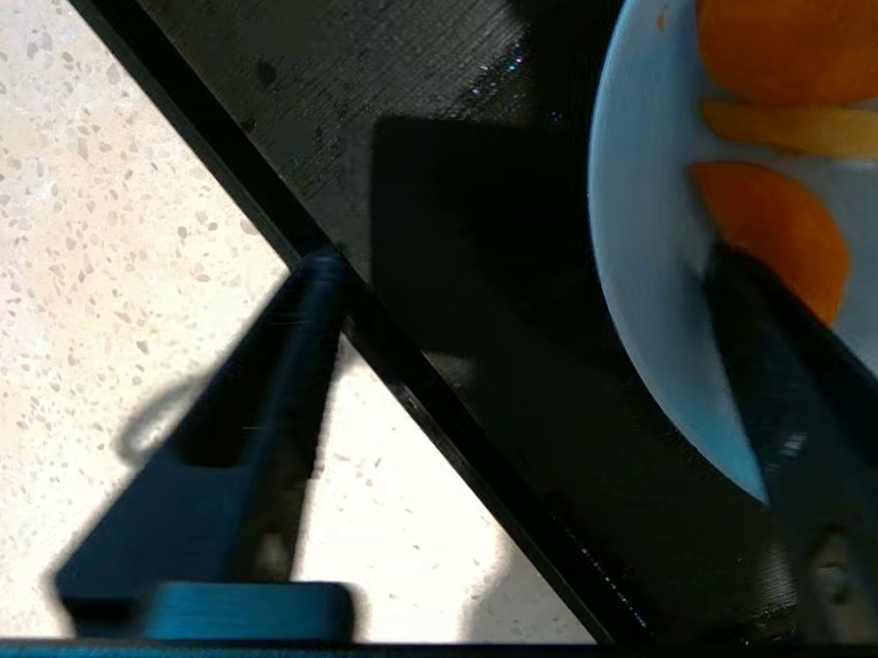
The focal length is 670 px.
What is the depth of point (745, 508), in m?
0.17
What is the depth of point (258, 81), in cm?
16.1
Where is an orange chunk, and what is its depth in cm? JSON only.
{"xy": [775, 226], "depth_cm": 12.9}
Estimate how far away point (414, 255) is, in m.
0.17
